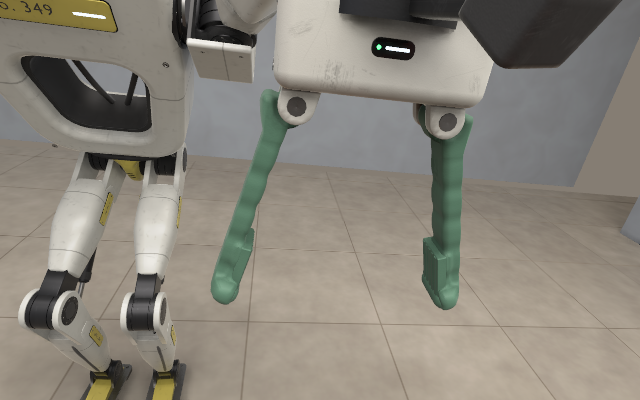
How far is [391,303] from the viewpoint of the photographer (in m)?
1.827

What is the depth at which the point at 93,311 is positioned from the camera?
1533 mm

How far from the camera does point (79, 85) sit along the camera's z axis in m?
0.905

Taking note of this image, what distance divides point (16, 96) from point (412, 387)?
1491mm

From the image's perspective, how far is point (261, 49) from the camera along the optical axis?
312.3 centimetres

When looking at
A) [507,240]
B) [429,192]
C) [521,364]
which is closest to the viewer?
[521,364]

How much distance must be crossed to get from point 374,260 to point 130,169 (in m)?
1.496

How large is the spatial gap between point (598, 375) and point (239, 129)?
9.852 ft

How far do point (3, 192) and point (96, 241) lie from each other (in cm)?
199.6

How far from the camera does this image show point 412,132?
358.3cm

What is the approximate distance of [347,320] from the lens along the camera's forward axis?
5.502 ft

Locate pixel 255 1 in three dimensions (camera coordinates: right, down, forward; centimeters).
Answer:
(-9.6, -29.5, 54.4)

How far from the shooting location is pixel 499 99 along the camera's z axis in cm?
353.9

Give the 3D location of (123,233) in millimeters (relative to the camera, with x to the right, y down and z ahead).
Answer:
(-1123, 191, 2093)

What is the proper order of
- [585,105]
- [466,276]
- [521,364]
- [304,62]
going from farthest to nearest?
[585,105], [466,276], [521,364], [304,62]

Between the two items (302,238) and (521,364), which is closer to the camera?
(521,364)

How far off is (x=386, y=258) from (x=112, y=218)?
66.09 inches

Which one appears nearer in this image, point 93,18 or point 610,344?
point 93,18

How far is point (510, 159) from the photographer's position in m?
3.825

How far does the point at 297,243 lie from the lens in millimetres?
2234

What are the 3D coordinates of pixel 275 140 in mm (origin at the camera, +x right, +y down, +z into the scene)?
(-22, -29, 181)

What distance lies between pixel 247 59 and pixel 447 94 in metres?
0.578
